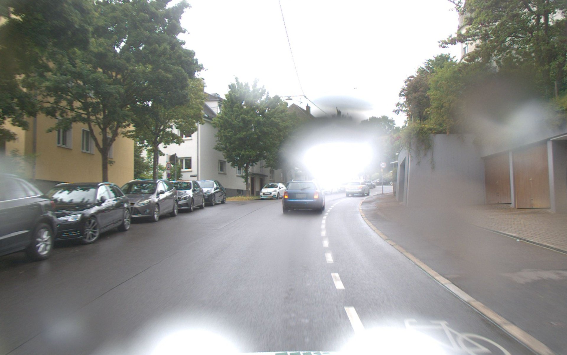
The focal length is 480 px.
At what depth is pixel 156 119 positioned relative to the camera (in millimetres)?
22978

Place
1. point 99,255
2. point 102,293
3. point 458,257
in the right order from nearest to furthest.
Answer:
point 102,293 < point 458,257 < point 99,255

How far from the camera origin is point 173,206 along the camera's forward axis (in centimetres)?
1943

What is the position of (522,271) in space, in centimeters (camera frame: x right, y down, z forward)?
(362, 142, 735)

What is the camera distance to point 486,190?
23121 mm

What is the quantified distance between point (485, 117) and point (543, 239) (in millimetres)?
14249

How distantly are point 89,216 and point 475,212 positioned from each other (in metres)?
13.8

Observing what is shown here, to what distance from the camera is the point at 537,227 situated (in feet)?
41.3

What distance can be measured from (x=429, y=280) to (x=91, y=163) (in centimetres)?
2123

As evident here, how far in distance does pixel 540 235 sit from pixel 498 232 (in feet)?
3.84

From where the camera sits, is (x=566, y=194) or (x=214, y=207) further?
(x=214, y=207)

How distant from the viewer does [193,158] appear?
143 ft

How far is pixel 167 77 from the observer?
17.7m

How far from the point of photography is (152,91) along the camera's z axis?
20064mm

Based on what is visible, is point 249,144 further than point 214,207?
Yes

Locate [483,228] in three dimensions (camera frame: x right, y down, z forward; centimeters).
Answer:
(528, 138, 1286)

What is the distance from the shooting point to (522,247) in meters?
9.42

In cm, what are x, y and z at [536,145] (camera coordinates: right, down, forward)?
(966, -109, 1854)

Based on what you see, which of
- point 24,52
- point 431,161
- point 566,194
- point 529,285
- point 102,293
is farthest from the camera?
point 431,161

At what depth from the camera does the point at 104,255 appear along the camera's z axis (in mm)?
9455

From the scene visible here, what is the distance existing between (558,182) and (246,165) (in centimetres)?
3104

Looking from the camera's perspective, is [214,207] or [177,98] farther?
[214,207]

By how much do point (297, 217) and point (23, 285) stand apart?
40.4 feet
